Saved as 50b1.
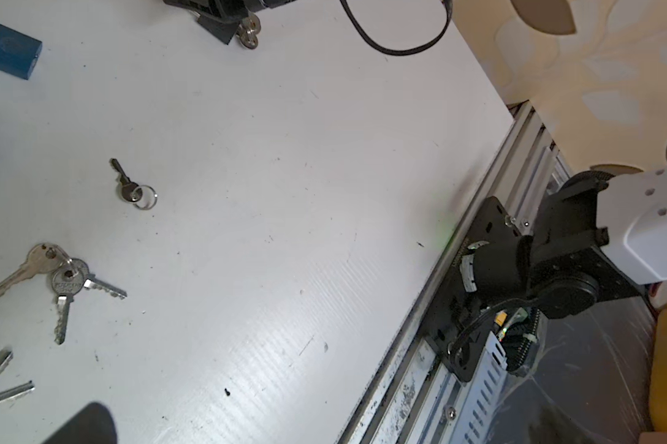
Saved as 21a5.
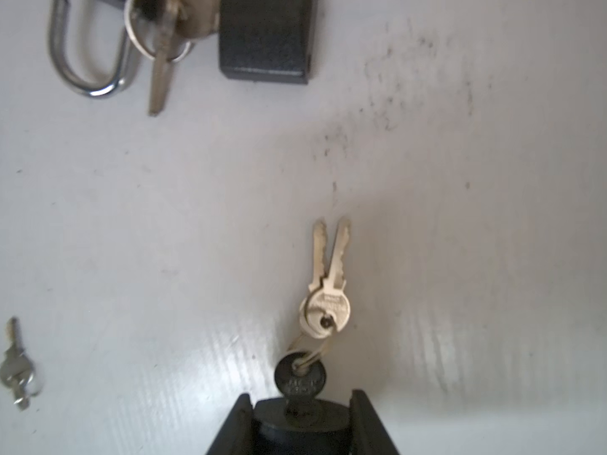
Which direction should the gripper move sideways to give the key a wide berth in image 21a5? right
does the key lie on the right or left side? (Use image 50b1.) left
